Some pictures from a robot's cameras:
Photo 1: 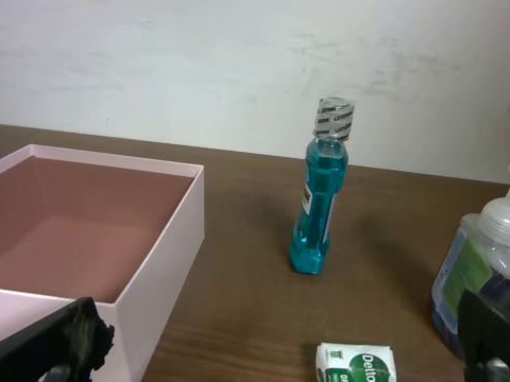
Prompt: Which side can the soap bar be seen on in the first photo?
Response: Right

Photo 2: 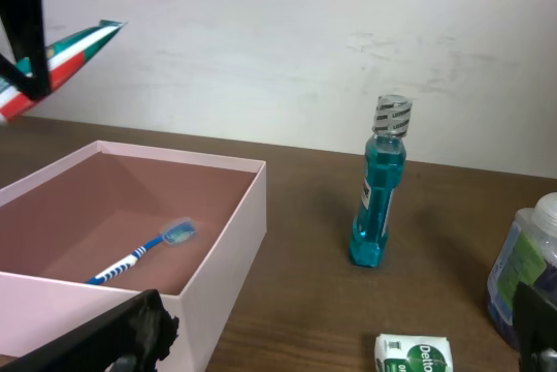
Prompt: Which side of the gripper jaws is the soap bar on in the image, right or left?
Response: Right

